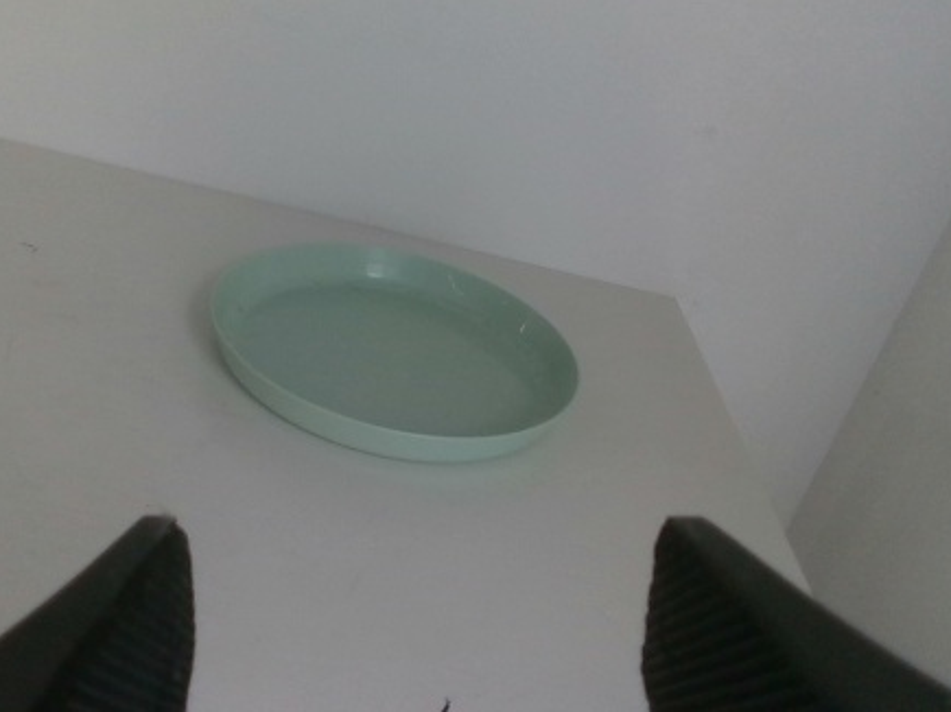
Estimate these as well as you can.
Tell me how far into the scene the green bowl at [394, 348] sits, measured from the camera. [millimetres]
Answer:
It's about 513 millimetres away.
